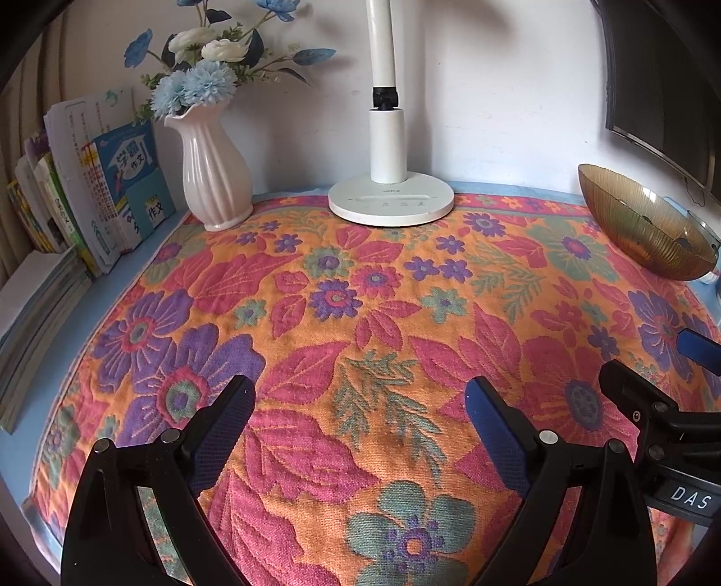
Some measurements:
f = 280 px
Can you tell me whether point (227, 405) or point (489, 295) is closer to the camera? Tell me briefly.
In the comparison between point (227, 405) and point (489, 295), the closer to the camera is point (227, 405).
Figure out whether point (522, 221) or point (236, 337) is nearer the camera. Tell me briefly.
Comparing point (236, 337) and point (522, 221), the smaller distance from the camera belongs to point (236, 337).
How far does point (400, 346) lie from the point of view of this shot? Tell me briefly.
Relative to the camera, point (400, 346) sits at a depth of 16.8 centimetres.
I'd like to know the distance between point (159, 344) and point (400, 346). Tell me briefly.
Going straight from point (159, 344) to point (400, 346) covers 18.2 centimetres.
